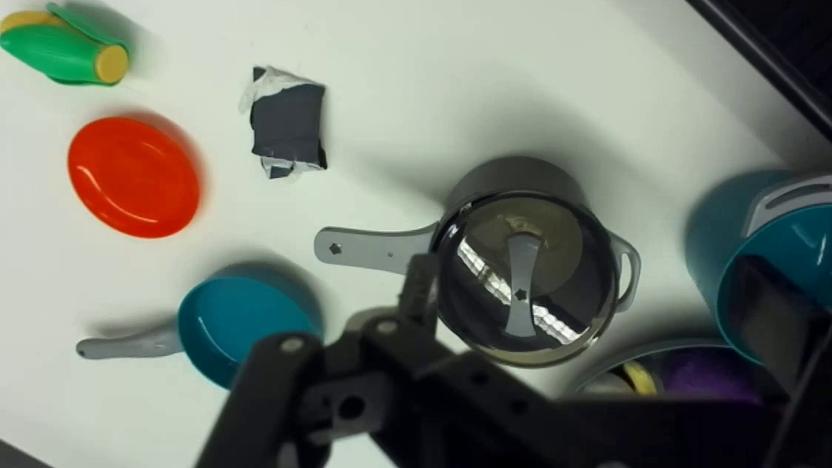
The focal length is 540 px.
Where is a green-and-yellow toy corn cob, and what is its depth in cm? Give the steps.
Location: (67, 49)
Endpoints: (46, 76), (83, 14)
Size in the image = sqrt((83 - 46)^2 + (76 - 14)^2) = 72 px
Real size: about 4.6 cm
Depth = focal length * real size / size in the image = 540 * 4.6 / 72 = 34.5 cm
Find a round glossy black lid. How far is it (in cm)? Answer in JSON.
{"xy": [551, 269], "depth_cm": 34.2}
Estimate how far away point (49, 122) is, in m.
0.399
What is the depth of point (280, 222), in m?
0.420
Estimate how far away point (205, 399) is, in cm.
49.7
